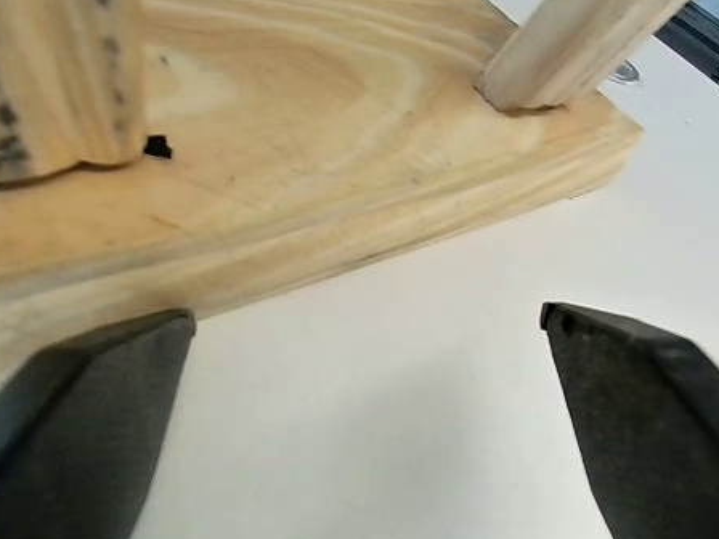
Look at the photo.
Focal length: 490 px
the spot at pixel (278,231) range from camera: 10 cm
camera distance difference the spot at pixel (442,42) vs the spot at pixel (450,382): 5 cm
distance between the spot at pixel (236,417) and the spot at pixel (180,518): 2 cm
